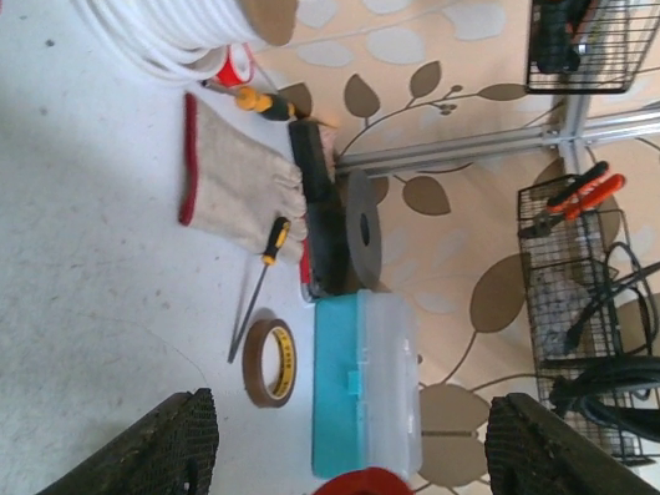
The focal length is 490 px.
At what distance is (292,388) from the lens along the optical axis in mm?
571

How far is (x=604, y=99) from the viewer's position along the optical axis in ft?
2.271

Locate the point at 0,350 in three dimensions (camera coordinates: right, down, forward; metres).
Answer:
(-0.184, 0.058, 0.277)

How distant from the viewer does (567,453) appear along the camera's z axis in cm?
6.6

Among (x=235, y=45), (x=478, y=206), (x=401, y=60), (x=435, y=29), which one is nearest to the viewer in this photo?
(x=235, y=45)

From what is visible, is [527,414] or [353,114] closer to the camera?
[527,414]

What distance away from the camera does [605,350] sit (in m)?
0.565

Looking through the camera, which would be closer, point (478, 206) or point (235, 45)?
point (235, 45)

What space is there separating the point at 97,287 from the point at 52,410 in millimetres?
84

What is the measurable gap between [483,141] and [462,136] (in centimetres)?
3.7

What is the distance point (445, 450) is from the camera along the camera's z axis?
0.717m

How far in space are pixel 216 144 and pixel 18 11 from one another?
0.650 feet

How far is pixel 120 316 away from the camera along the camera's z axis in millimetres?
363

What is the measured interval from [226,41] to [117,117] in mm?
106

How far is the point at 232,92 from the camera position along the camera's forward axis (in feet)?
1.727

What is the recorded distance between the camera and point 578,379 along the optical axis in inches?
21.83

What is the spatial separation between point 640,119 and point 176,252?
0.705 metres

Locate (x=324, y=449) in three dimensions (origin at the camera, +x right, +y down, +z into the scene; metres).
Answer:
(-0.007, 0.267, 0.642)

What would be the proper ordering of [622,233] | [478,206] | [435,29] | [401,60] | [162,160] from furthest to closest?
[478,206] > [622,233] > [401,60] > [435,29] > [162,160]

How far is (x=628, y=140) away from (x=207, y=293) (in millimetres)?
678

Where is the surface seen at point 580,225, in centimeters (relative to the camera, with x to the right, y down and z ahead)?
(35.9, -3.2, 67.6)

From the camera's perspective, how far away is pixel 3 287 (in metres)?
0.283

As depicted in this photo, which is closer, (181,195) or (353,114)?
(181,195)
